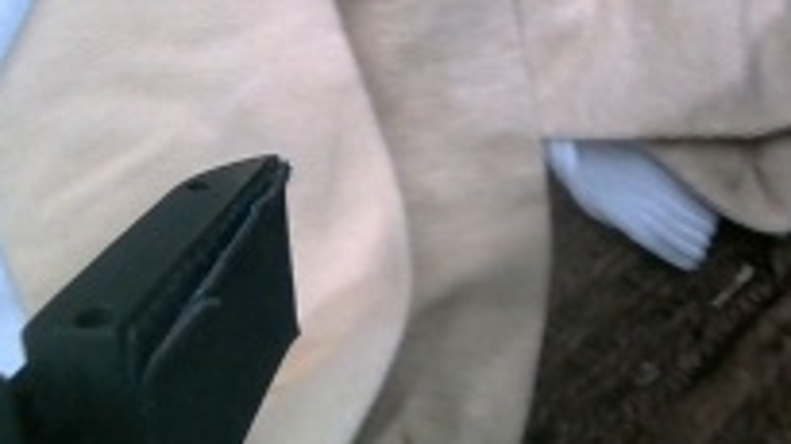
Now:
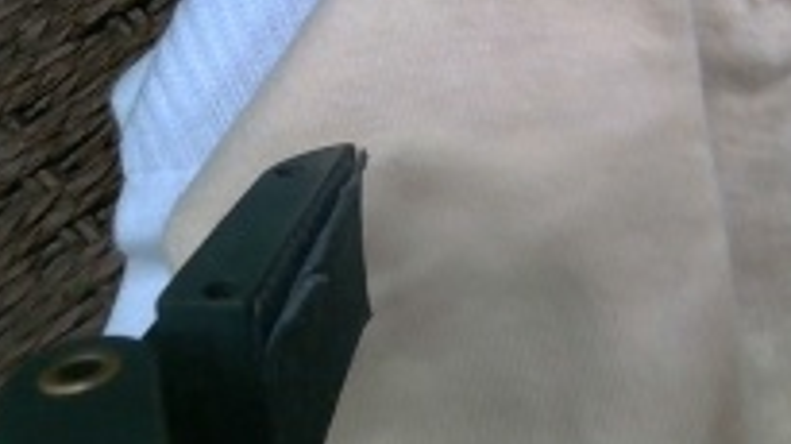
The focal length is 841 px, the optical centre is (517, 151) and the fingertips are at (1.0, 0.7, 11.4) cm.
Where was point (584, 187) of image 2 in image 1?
[259, 74]
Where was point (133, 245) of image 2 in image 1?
out of view
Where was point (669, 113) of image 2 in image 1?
[311, 16]
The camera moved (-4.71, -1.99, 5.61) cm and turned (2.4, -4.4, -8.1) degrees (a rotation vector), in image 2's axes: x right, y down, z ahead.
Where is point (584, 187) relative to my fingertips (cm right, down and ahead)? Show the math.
In image 1: (259, 74)
Lens distortion: small
Without the rotation = (259, 74) rotated by (-2.4, 4.4, 8.1) degrees = (339, 80)
Shift in x = 339 - 584 = -245 px
Pixels from centre = 339 - 517 = -178 px
Depth = (focal length * move right - pixels from centre * move ahead) / shift = (841 * (-4.71) - (-178) * 5.61) / (-245) = (-3961.11 - (-998.58)) / (-245) = -2962.53 / (-245) = 12.1 cm
Right of the camera = (x - centre x) * depth / focal length = (584 - 517) * 12.1 / 841 = 1.0 cm
Down from the camera = (y - centre y) * depth / focal length = (187 - 151) * 12.1 / 841 = 0.5 cm
Offset = (right, down, depth) - fingertips = (1.0, 0.5, 12.1) - (1.0, 0.7, 11.4) = (0.0, -0.2, 0.7) cm
Between the fingers? maybe
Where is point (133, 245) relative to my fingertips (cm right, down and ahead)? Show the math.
In image 1: out of view, so can't triangulate
Depth: about 12.4 cm
Right of the camera = (x - centre x) * depth / focal length = (133 - 517) * 12.4 / 841 = -5.7 cm
Down from the camera = (y - centre y) * depth / focal length = (245 - 151) * 12.4 / 841 = 1.4 cm
Offset = (right, down, depth) - fingertips = (-5.7, 1.4, 12.4) - (1.0, 0.7, 11.4) = (-6.7, 0.7, 1.0) cm
Between the fingers? no
